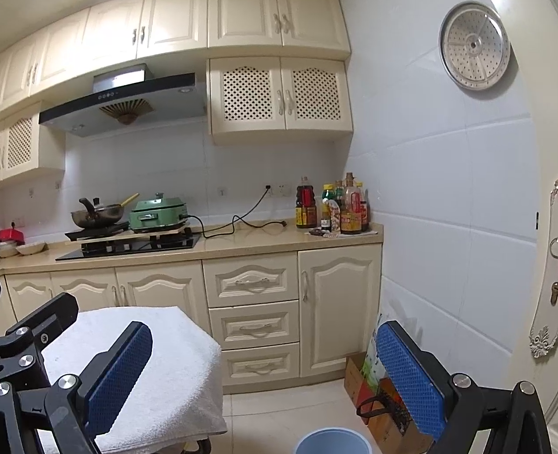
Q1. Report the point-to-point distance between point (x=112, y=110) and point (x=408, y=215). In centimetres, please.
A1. about 142.3 cm

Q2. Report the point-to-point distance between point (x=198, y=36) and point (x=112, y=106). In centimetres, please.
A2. about 54.1 cm

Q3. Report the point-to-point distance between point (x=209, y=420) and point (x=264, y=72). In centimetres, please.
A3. about 140.8 cm

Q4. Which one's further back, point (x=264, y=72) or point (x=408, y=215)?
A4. point (x=264, y=72)

